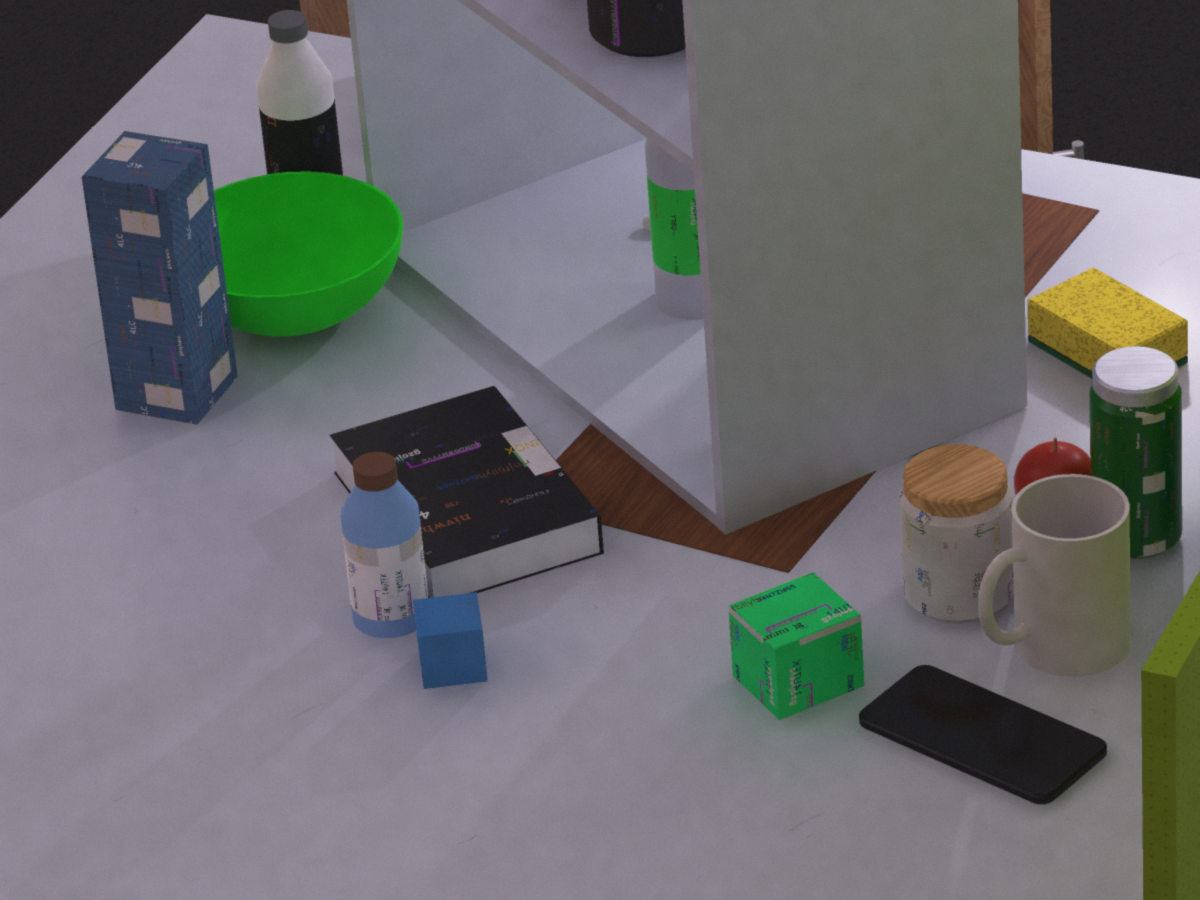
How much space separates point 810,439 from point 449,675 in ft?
1.087

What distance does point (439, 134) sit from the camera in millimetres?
3907

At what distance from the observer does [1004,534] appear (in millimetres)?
3440

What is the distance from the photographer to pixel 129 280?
369.0 centimetres

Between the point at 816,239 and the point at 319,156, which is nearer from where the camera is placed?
the point at 816,239

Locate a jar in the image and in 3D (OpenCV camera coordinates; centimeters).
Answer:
(954, 530), at (24.3, 5.5, 341.9)

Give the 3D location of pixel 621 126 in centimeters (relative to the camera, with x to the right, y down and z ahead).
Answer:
(1.7, -26.0, 400.5)

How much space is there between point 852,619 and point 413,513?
12.58 inches

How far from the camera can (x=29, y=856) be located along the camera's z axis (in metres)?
3.322

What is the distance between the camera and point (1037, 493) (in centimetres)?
340.9

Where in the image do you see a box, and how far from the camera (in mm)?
(796, 645), 3364 mm

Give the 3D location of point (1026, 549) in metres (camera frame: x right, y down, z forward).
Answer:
(0.288, 0.067, 3.369)

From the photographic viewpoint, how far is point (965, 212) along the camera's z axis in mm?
3561

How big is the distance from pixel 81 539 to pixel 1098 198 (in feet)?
2.839

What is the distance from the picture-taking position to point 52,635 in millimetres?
3530

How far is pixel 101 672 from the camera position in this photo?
11.447 feet

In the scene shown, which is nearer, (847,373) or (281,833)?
(281,833)

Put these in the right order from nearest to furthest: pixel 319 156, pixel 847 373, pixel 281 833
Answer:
pixel 281 833 < pixel 847 373 < pixel 319 156

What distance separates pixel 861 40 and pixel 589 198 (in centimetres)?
56.1
